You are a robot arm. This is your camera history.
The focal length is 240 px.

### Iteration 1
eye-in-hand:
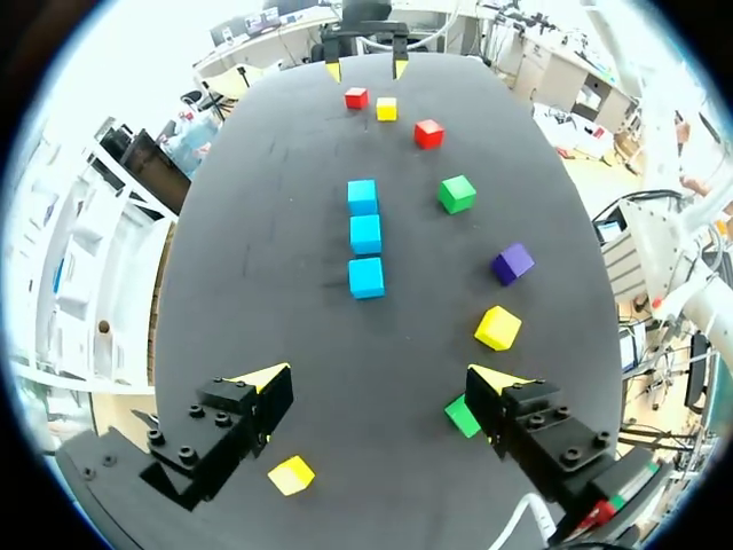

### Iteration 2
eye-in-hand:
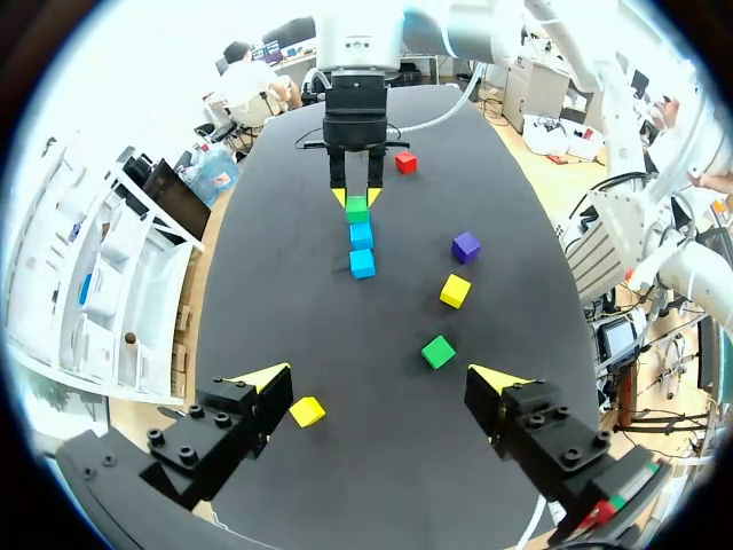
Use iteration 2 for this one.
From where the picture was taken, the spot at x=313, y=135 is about 559 mm away.
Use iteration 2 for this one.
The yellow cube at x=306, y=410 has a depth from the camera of 269 mm.
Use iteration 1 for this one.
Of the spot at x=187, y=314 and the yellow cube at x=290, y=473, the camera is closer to the yellow cube at x=290, y=473.
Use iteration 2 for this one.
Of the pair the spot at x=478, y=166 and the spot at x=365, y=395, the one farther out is the spot at x=478, y=166.
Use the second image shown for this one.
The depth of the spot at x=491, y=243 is 353 mm.
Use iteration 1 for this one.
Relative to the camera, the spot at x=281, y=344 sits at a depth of 239 mm.
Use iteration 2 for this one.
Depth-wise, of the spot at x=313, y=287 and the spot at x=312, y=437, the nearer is the spot at x=312, y=437.
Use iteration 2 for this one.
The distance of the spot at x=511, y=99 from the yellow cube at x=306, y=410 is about 2430 mm.
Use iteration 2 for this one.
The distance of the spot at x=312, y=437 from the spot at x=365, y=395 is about 103 mm.
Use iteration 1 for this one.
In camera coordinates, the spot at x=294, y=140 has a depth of 339 mm.
